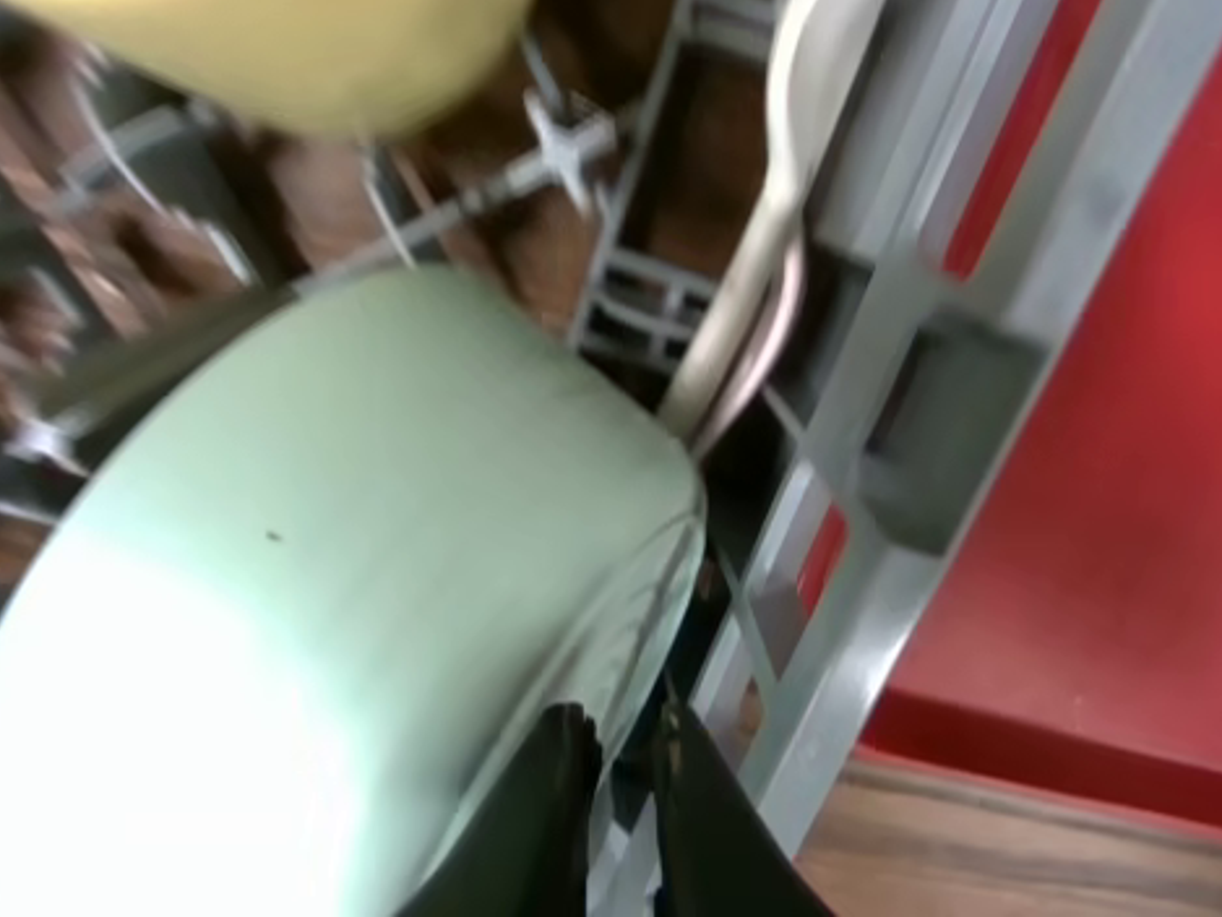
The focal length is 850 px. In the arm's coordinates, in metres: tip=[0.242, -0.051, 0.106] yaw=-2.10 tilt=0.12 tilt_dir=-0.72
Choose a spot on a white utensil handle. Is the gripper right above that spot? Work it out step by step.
White utensil handle: at (795, 136)
Going straight down, the gripper lands at: (614, 433)
Offset right in the picture: about 0.027 m
Offset up in the picture: about 0.066 m
Picture right, in the arm's axes = (cos(yaw), sin(yaw)) = (cos(-2.10), sin(-2.10)) = (-0.505, -0.863)
Picture up, in the arm's axes = (-sin(yaw), cos(yaw)) = (0.863, -0.505)
Move = offset right * picture right + offset up * picture up = 0.027 * (-0.505, -0.863) + 0.066 * (0.863, -0.505) = (0.043, -0.057) m
Target = tip + move = (0.242, -0.051) + (0.043, -0.057) = (0.285, -0.108) m
Length of the move = sqrt(0.043^2 + (-0.057)^2) = 0.071 m
Lined up (within 0.02 m)? 0.071 >= 0.02, so no
